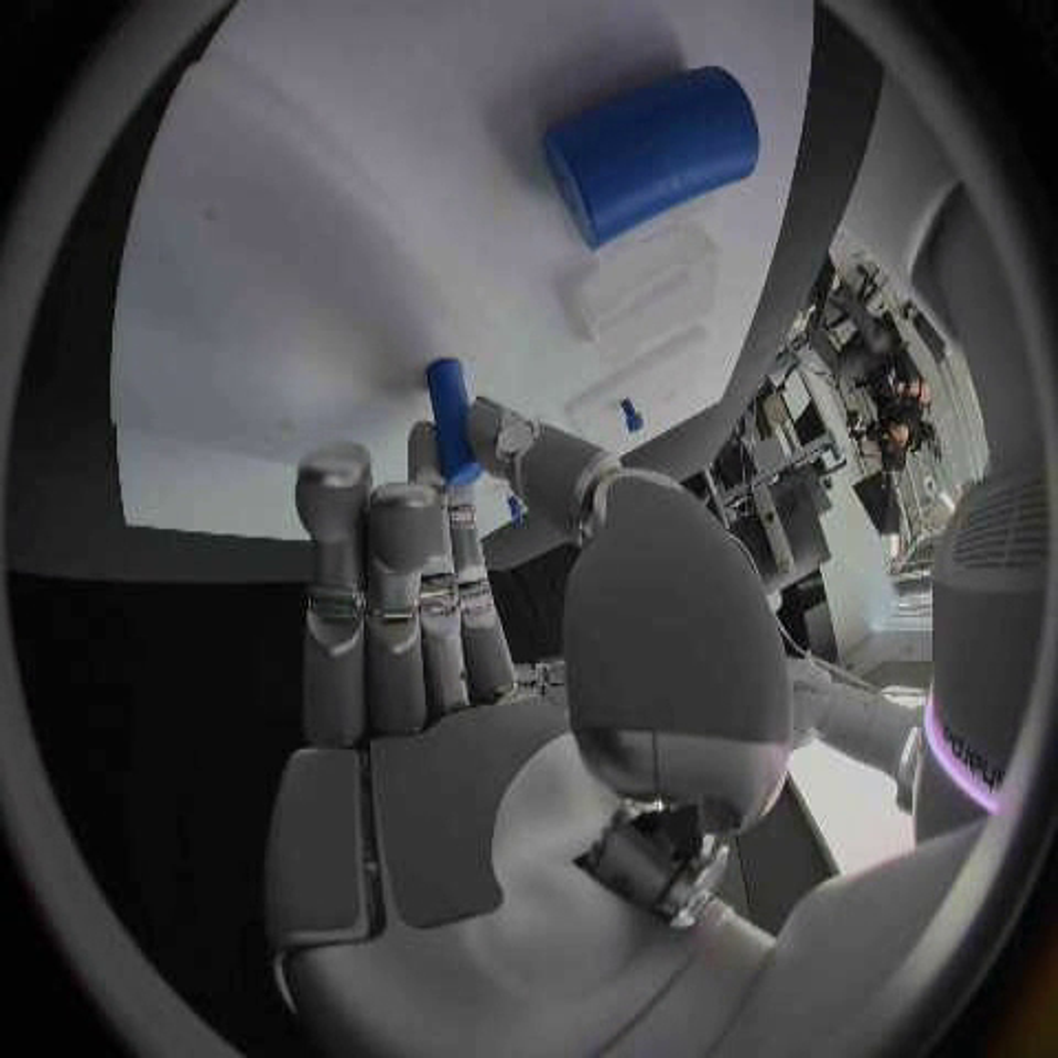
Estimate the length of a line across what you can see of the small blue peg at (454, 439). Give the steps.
True size ~ 4.7 cm
Endpoints: (444, 358), (461, 484)
Size in pixels = sqrt((461 - 444)**2 + (484 - 358)**2) = 127 px
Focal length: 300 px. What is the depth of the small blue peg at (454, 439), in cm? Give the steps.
Distance from the camera = focal length * true size / size in pixels = 300 * 4.7 / 127 = 11.1 cm
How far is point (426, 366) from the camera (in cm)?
12.5
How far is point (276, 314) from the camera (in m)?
0.07
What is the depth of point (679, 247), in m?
0.11
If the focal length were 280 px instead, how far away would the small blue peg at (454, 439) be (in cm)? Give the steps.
Distance from the camera = focal length * true size / size in pixels = 280 * 4.7 / 127 = 10.4 cm
